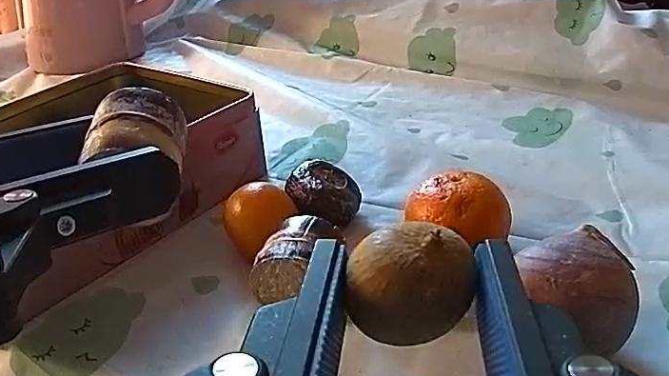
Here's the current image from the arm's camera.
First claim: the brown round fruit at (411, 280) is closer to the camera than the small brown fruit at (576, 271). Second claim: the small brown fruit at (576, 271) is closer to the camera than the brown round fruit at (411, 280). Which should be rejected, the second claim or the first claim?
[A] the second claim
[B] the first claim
A

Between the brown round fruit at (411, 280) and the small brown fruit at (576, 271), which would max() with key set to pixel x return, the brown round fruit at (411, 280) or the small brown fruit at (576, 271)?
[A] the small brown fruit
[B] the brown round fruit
A

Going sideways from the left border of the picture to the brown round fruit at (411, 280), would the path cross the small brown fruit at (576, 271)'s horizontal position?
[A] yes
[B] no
B

